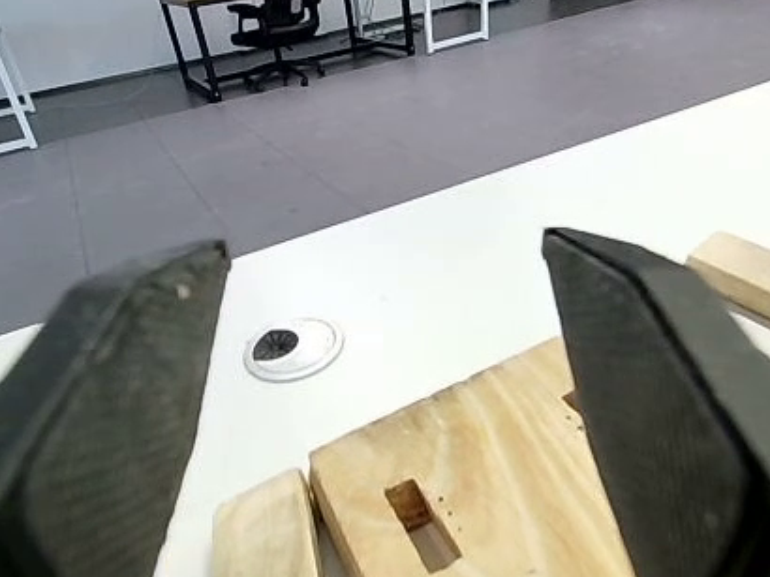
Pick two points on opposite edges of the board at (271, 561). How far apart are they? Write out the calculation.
Real size: about 3.9 cm
Edges: (213, 561), (318, 561)
Apparent size = 318 - 213 = 105 px
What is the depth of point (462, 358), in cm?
32.7
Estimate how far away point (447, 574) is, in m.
0.175
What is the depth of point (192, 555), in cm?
22.1
